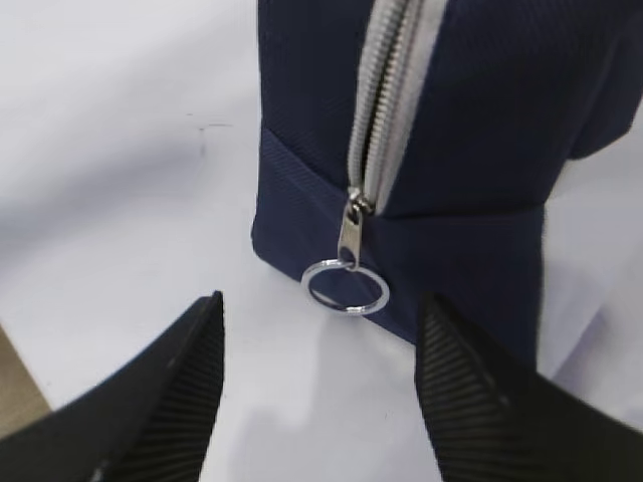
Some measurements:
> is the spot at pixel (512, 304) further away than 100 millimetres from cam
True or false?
True.
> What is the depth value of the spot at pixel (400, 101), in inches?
Approximately 4.7 inches.
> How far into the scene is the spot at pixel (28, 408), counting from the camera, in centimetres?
Its depth is about 21.1 centimetres.
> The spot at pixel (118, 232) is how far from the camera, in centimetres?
That's 27.2 centimetres.
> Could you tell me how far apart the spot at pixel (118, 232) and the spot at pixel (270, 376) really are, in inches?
Around 4.7 inches.
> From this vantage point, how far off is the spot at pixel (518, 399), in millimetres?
75 millimetres.
